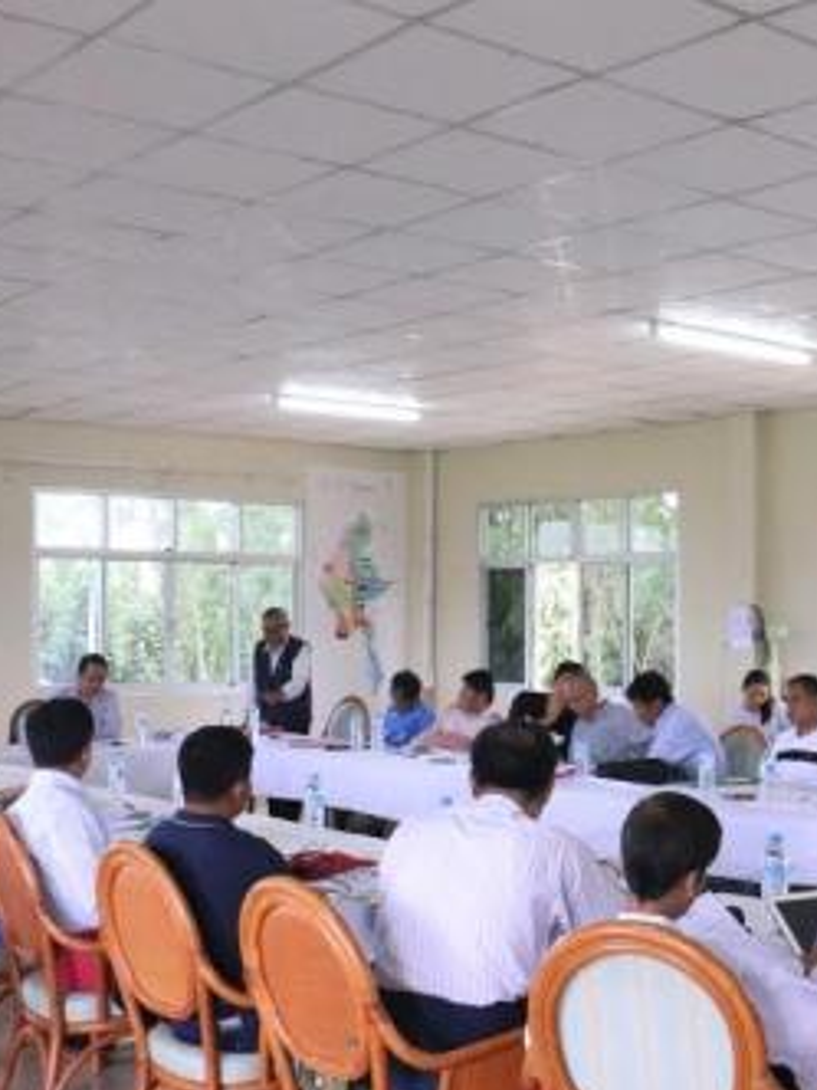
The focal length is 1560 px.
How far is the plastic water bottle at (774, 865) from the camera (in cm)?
420.7
